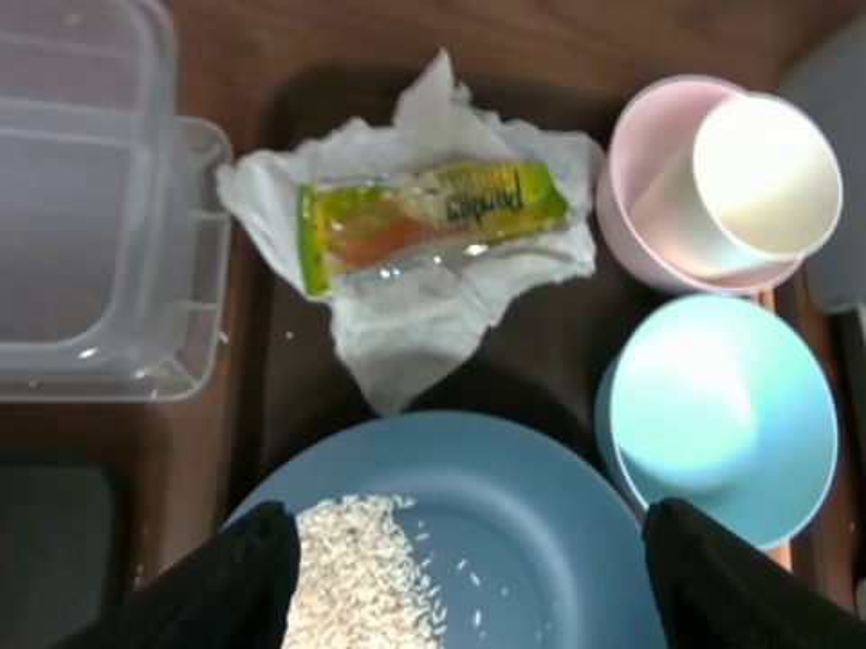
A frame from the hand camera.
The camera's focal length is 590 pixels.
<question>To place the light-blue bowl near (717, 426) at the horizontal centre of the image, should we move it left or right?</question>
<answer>left</answer>
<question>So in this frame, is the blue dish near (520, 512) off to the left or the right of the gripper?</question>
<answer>right</answer>
